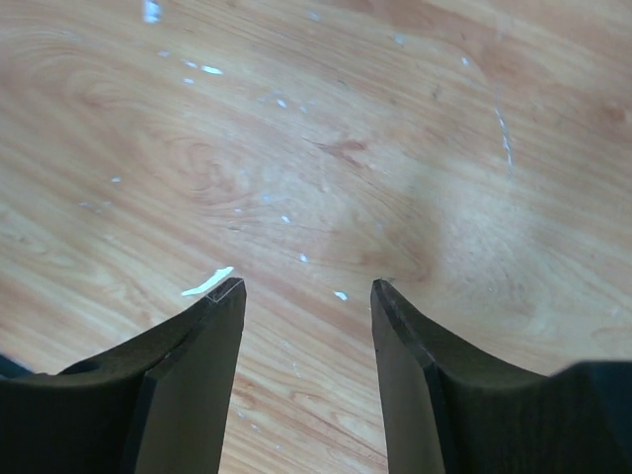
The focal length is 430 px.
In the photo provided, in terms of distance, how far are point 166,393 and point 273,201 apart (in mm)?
142

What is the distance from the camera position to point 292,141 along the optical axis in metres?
0.201

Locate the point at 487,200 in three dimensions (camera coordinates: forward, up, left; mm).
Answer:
(186, 16, -76)

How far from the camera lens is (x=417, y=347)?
0.086 m

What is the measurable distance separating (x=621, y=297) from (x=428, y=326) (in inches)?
5.32

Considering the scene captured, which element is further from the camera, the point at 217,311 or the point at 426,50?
the point at 426,50

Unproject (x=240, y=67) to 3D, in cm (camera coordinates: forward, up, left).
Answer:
(20.0, 8.0, 3.5)

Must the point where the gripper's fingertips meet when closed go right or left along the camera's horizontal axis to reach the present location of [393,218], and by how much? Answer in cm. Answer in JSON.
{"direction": "right", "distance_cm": 3.9}

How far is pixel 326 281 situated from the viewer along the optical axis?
0.692 feet

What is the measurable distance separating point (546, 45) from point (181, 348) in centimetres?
17.7

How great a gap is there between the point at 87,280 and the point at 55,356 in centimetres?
5.8

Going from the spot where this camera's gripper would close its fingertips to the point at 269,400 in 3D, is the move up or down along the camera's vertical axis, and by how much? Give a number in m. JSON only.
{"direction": "down", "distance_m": 0.070}

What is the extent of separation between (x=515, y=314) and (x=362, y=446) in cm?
10.6

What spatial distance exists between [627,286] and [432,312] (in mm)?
84

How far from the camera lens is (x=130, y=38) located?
209 mm

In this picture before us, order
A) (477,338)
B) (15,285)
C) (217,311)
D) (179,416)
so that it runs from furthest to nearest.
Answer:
(15,285), (477,338), (217,311), (179,416)

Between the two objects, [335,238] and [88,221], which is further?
[88,221]

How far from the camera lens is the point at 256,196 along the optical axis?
210 millimetres

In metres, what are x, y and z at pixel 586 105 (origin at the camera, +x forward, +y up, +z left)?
(0.170, 0.054, -0.111)

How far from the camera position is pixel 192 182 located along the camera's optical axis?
0.217m

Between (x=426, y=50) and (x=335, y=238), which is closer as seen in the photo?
(x=426, y=50)

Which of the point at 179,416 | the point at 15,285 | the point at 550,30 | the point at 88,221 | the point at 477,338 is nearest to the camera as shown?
the point at 179,416

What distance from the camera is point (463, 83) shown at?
0.179 metres

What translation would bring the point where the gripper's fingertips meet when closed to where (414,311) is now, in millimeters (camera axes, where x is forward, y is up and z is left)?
(-39, -1, -28)

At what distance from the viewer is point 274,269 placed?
216mm

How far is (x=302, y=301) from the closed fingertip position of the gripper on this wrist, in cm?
6.8

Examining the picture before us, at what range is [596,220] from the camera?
0.177 metres
